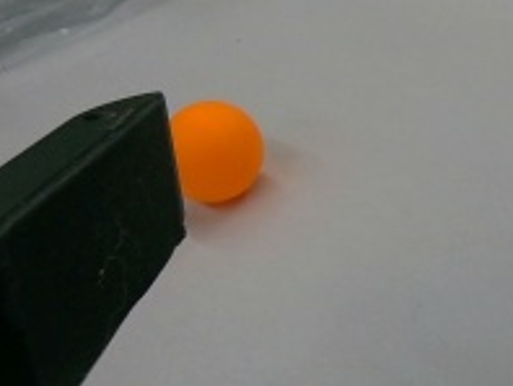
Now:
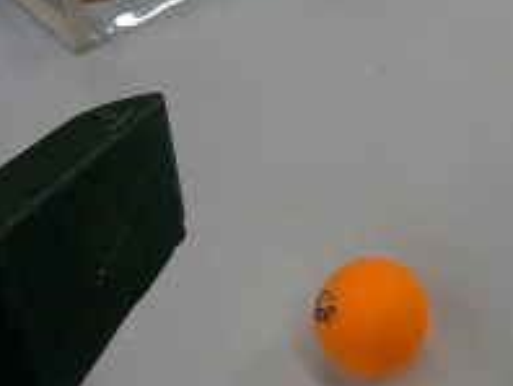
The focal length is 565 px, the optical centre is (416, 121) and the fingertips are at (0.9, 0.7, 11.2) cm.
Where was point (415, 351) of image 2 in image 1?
[262, 181]
